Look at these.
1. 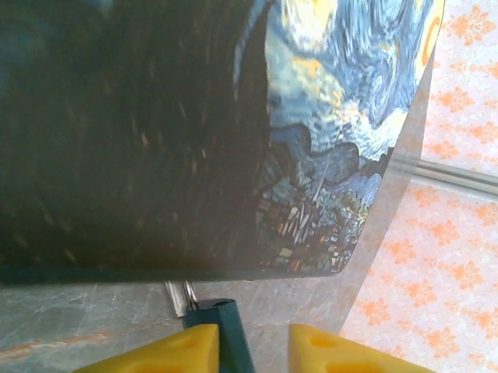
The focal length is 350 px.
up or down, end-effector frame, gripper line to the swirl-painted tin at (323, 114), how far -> up: 2.2 inches
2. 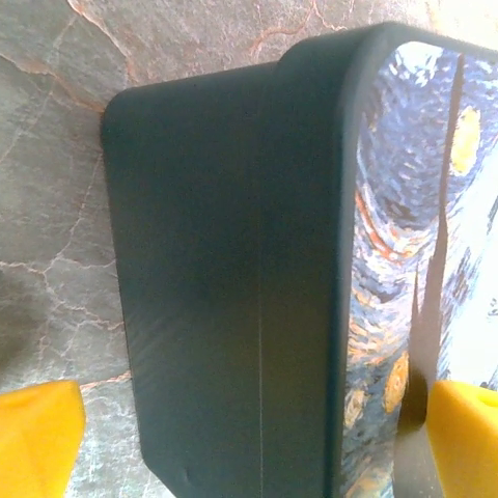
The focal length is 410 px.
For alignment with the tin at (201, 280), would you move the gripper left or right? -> left
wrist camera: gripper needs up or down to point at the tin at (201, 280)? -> up
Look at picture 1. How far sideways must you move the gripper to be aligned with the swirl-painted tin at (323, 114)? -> right: 0.7 inches
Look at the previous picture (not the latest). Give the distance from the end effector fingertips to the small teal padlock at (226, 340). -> 0.4 inches
